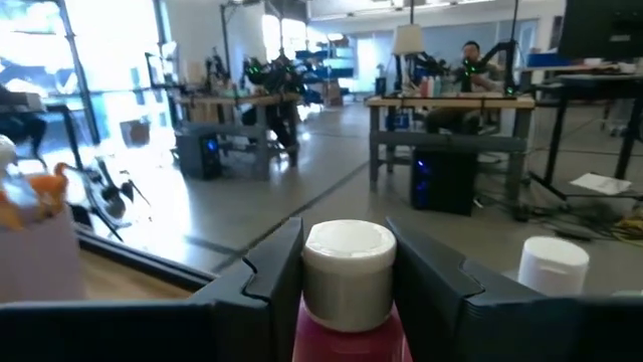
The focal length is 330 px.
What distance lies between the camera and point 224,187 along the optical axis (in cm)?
333.4

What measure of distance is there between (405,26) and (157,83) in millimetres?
3160

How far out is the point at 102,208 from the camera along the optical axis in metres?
2.157

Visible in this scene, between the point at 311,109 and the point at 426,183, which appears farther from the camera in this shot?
the point at 311,109

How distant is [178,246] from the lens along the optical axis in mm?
2234

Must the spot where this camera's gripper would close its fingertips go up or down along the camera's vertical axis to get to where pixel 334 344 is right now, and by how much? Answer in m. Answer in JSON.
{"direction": "down", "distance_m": 0.024}

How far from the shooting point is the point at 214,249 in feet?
7.114

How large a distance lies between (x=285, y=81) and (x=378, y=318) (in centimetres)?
379.0

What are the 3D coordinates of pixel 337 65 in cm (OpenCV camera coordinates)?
(28.4, -182.3, 533.7)

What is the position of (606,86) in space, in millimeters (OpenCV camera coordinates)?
(1934, -609, 2177)

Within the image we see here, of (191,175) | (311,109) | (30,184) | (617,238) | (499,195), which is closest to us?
(30,184)

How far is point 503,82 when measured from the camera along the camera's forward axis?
8.757 ft

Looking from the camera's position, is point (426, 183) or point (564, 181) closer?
point (426, 183)

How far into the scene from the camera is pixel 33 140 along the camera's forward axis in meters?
3.524

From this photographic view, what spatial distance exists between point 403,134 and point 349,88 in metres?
2.889

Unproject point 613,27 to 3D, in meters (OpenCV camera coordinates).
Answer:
(1.889, -0.961, 2.079)

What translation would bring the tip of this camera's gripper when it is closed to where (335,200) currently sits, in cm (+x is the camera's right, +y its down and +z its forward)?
(12.4, 18.4, 276.7)

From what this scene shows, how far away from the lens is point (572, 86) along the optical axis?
234.9cm

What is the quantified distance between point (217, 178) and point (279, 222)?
142.3cm

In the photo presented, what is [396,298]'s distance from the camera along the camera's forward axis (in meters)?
0.091

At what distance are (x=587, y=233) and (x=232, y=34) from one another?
411.5cm

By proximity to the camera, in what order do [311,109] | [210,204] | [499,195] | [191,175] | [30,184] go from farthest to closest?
[311,109]
[191,175]
[210,204]
[499,195]
[30,184]

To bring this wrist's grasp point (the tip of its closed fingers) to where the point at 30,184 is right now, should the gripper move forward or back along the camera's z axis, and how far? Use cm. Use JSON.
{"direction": "forward", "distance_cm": 19.7}

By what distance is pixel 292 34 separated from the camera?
507.6 cm

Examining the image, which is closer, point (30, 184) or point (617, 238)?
point (30, 184)

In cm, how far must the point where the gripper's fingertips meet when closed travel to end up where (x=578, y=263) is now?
12.2

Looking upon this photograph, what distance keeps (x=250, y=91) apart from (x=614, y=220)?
3.415 metres
